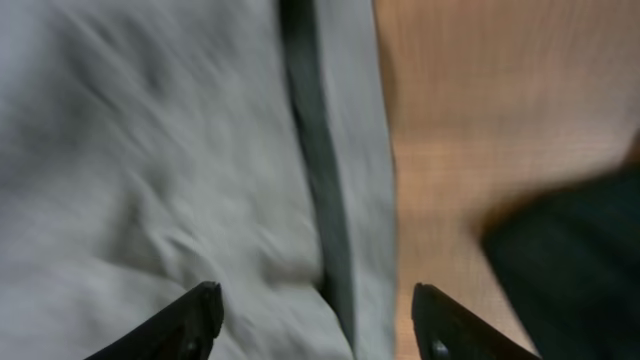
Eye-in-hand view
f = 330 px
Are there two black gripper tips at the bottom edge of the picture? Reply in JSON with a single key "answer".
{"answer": "yes"}
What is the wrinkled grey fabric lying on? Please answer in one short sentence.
The grey fabric is lying on a brown wooden-looking surface.
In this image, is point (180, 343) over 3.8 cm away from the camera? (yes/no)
Yes
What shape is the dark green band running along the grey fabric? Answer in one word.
Strip
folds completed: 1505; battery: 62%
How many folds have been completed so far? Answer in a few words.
1505 folds
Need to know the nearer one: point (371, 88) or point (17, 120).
Point (371, 88)
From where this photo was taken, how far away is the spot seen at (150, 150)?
16.5 cm
